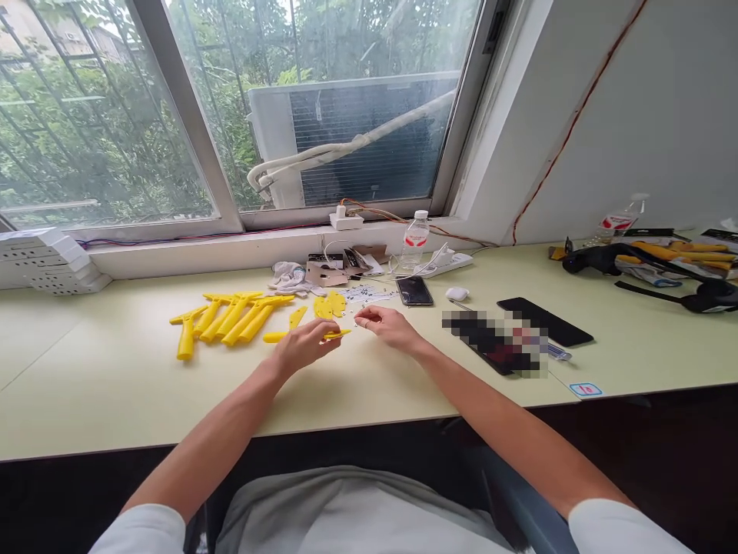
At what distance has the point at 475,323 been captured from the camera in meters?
0.566

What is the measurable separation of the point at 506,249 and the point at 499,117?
49.2 centimetres

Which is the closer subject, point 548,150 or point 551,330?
point 551,330

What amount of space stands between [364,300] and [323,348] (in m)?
0.258

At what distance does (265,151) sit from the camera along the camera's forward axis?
29.44 inches

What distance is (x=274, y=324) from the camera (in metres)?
0.529

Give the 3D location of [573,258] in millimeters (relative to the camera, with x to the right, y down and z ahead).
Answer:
(533, -64, 796)

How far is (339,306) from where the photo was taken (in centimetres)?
61.0

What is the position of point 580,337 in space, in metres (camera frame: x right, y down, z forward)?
(0.408, 0.160, 0.590)

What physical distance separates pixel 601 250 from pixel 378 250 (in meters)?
0.537

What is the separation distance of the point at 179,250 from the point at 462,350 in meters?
0.844

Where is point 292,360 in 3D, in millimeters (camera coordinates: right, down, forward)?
(-123, 179, 375)

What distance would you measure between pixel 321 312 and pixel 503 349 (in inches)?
14.45

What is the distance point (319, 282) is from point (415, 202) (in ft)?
1.639

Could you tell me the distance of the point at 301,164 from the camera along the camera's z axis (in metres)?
0.761

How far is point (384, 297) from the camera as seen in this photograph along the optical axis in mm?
659

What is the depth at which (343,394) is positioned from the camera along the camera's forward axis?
402mm

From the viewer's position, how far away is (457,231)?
865 millimetres

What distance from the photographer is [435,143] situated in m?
0.753
